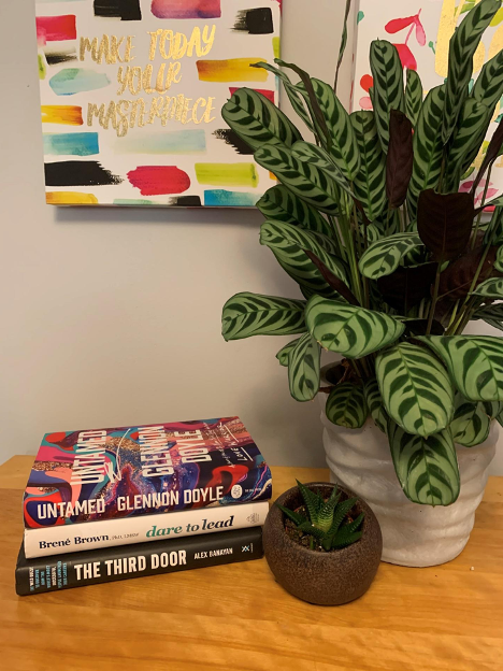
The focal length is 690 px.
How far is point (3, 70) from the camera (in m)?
0.820
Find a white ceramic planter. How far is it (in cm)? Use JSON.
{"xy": [390, 501], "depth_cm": 63.1}
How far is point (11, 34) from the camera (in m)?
0.809
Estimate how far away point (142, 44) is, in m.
0.773
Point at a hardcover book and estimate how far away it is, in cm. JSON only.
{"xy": [137, 561], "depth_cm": 63.8}
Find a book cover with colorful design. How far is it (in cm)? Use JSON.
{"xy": [144, 471], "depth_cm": 65.8}
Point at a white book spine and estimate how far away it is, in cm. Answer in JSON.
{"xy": [141, 529], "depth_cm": 64.0}
